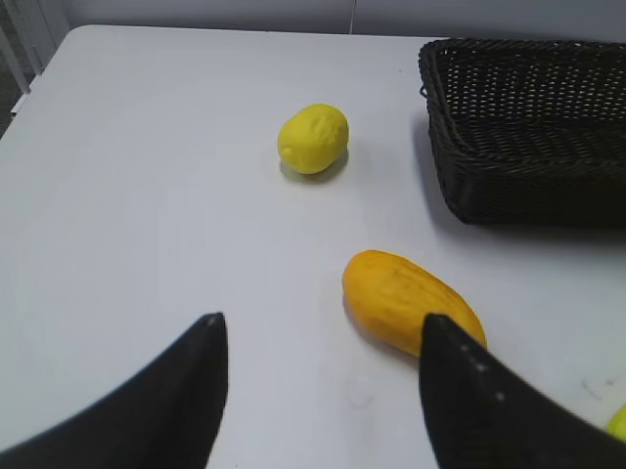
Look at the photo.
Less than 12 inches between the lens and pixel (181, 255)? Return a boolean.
False
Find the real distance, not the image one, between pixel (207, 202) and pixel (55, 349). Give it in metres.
~0.183 metres
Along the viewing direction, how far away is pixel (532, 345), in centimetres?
~39.0 centimetres
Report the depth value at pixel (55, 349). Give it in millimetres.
~371 millimetres
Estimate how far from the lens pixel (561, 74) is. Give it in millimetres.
~523 millimetres
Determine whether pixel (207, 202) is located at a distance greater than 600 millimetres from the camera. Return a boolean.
False
